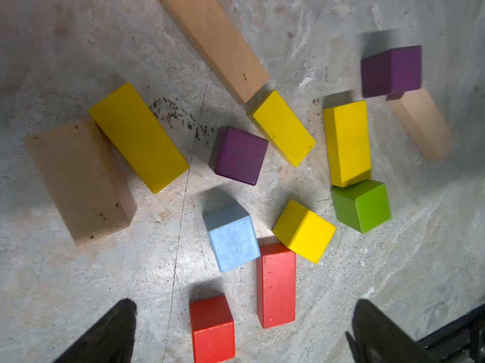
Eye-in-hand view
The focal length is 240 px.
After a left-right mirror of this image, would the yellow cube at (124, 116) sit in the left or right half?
right
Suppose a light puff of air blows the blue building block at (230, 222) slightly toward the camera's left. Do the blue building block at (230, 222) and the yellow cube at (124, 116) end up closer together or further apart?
closer together
